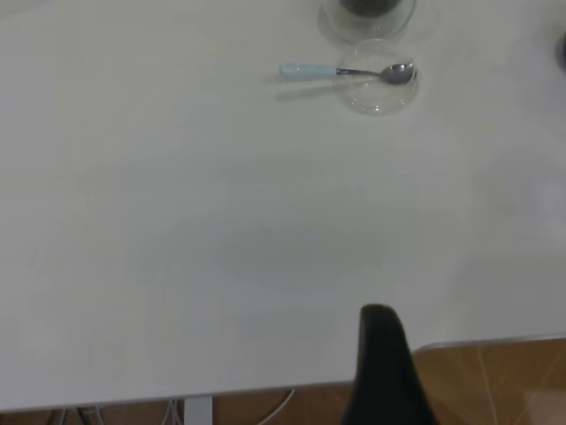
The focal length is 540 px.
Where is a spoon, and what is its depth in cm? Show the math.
Position in the image: (400, 73)
Edge pixels: (279, 73), (414, 73)
Span in pixels = 414 - 279 = 135 px
True span ≈ 14.1 cm
Distance = focal length * true span / span in pixels = 540 * 14.1 / 135 = 56.4 cm
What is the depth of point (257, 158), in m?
0.537
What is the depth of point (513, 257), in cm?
48.7
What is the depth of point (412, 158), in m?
0.532
